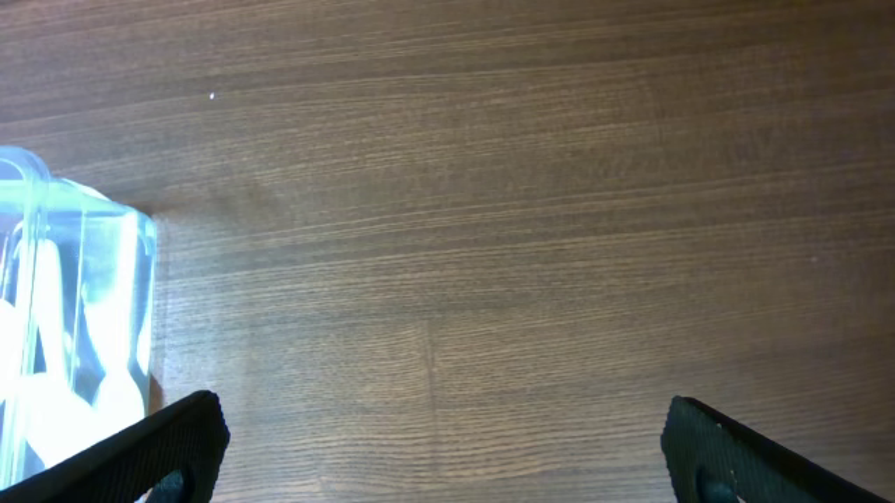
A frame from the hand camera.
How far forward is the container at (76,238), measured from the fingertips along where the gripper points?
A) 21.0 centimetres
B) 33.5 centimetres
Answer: A
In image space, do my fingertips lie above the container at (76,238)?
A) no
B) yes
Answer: A
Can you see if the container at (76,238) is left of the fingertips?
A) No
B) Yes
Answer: B
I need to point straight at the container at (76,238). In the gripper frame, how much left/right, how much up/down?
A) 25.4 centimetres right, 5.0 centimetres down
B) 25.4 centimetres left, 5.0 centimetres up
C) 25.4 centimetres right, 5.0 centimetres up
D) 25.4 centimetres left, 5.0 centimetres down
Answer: D
